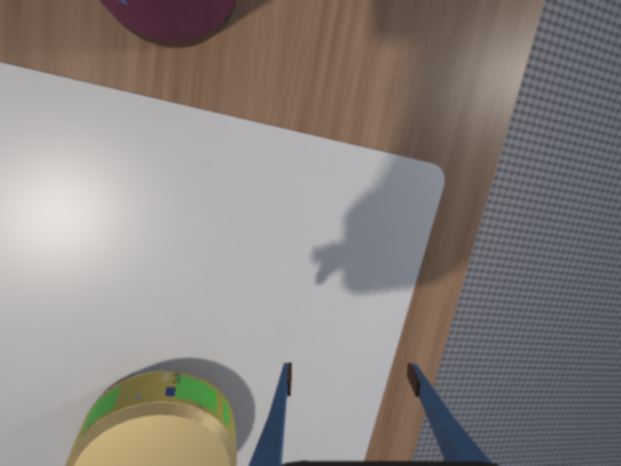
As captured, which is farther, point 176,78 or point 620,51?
point 620,51

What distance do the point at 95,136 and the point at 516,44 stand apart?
9.20 inches

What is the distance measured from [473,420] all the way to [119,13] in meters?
1.327

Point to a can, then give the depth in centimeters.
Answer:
[157, 424], 19.2 centimeters

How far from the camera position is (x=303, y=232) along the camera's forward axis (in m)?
0.221

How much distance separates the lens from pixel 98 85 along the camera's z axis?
0.179 meters

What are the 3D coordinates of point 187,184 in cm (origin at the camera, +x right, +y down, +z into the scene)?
(-6.3, -2.5, 20.0)

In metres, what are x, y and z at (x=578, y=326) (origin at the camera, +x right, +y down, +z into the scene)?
(0.806, 0.281, 1.164)

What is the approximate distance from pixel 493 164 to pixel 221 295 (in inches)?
7.20

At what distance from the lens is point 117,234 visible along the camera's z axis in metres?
0.198

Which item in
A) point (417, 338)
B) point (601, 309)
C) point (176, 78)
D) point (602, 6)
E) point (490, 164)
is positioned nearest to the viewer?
point (176, 78)

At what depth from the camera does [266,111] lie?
0.201 m

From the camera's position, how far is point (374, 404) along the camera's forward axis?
266 mm

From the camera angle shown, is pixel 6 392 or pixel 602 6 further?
pixel 602 6

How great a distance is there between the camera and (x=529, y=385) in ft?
3.868

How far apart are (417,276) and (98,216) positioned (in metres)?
0.187

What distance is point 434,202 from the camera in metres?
0.237

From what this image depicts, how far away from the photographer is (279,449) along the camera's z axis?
114mm
